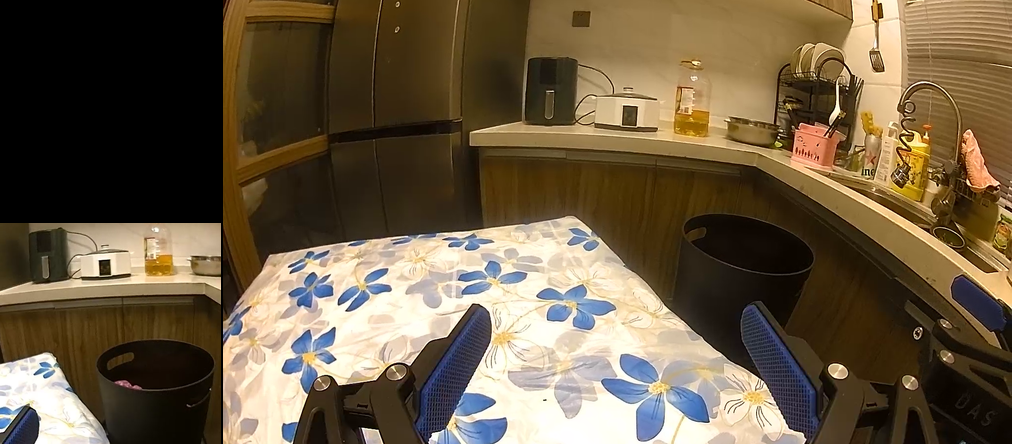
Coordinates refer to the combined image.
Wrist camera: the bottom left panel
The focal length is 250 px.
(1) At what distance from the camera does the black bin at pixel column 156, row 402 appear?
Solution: 34.5 centimeters
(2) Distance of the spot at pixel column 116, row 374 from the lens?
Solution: 53.0 centimeters
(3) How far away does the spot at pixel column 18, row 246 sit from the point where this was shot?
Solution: 131.0 centimeters
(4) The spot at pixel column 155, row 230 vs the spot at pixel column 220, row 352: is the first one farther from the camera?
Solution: Yes
